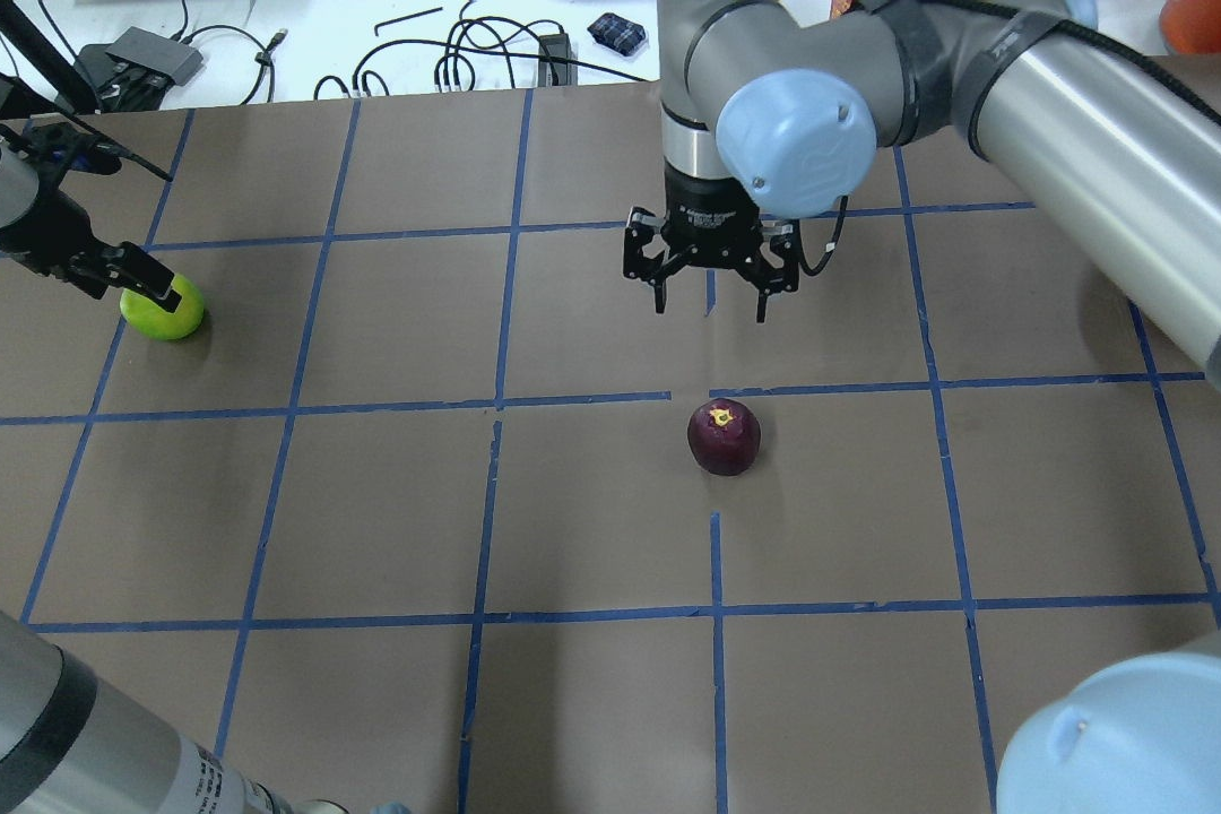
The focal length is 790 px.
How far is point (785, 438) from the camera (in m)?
0.859
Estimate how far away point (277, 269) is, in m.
0.990
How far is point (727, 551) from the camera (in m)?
0.808
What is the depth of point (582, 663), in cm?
77.2
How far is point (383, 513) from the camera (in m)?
0.846
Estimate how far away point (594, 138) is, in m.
1.044
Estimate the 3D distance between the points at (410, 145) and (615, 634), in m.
0.707
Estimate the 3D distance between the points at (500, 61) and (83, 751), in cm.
109.2
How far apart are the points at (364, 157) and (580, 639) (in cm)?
70.7
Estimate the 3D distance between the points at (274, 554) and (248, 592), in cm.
4.5
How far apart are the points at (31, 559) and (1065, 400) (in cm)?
112.7
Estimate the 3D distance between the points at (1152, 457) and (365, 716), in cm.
84.0
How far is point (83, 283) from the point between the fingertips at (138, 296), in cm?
5.0
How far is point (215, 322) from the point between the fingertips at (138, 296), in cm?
11.6
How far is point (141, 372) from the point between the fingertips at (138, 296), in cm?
14.0
